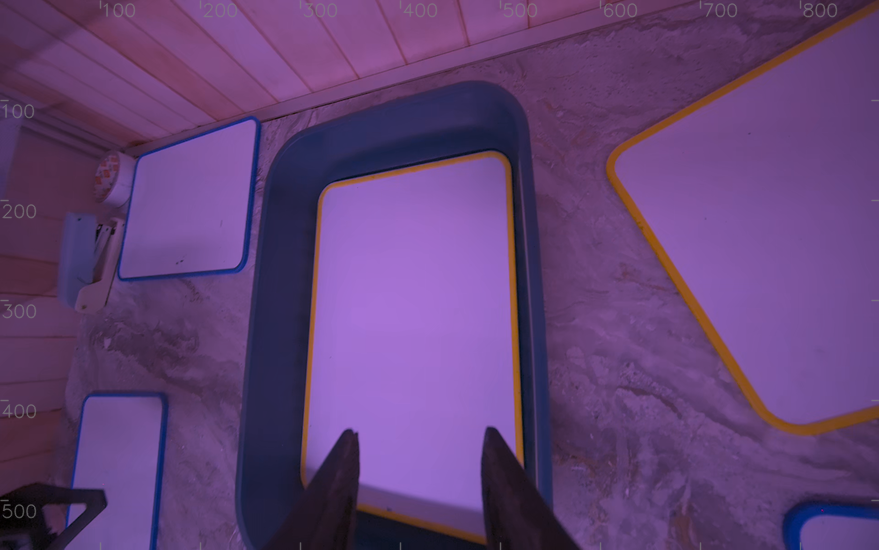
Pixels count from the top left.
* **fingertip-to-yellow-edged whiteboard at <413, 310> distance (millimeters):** 211
